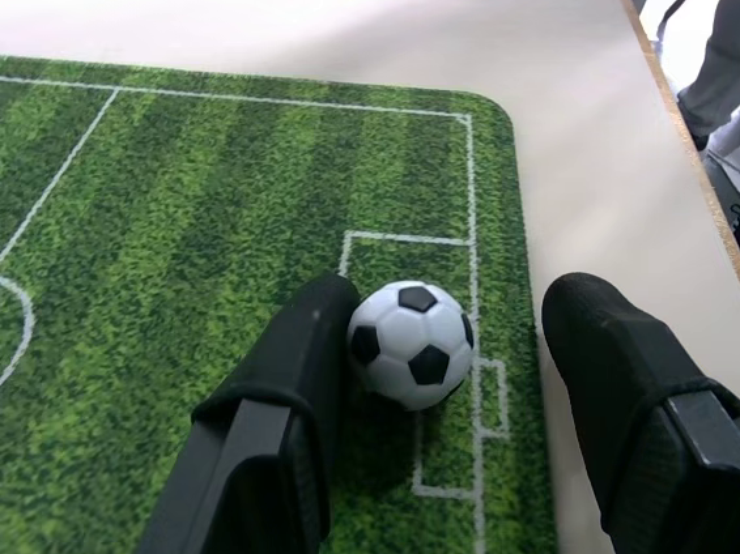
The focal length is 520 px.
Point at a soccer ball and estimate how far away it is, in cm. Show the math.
Position in the image: (412, 342)
Edge pixels: (376, 292), (446, 396)
Span in the image = sqrt((446 - 376)**2 + (396 - 292)**2) = 125 px
Real span ~ 2.2 cm
Depth = focal length * real span / span in the image = 520 * 2.2 / 125 = 9.2 cm
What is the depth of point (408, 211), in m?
0.133
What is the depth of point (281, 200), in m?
0.134
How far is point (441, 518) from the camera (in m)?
0.086
